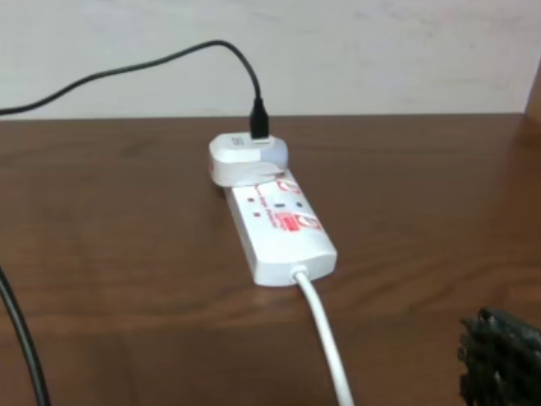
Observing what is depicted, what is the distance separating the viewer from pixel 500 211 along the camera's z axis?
476 mm

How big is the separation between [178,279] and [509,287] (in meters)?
0.243

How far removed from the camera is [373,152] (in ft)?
1.841

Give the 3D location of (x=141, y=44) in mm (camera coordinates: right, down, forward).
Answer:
(-151, -185, 554)

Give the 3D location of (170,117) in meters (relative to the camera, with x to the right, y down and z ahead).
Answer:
(-0.127, -0.109, 0.609)

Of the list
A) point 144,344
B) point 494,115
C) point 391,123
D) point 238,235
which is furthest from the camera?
point 494,115

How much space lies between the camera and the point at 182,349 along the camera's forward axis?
0.994 feet

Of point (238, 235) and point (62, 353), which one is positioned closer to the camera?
point (62, 353)

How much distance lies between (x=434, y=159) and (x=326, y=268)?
0.832 feet

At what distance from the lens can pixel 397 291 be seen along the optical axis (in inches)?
14.48

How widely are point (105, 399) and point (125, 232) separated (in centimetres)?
15.5

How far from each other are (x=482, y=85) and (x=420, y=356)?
0.503 m

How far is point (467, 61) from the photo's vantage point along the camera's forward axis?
679mm

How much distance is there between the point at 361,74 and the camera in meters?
0.649

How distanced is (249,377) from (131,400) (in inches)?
2.68

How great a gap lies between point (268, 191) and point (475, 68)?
16.64 inches

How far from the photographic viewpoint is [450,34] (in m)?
0.652

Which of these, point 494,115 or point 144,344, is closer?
point 144,344

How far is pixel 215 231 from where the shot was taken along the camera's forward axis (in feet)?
1.341

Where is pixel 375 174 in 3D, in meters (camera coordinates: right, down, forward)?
(0.104, -0.029, 0.516)

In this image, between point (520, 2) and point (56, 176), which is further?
point (520, 2)

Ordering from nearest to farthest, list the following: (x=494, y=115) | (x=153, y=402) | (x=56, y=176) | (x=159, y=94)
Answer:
(x=153, y=402) < (x=56, y=176) < (x=159, y=94) < (x=494, y=115)

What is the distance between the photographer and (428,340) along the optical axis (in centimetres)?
33.3
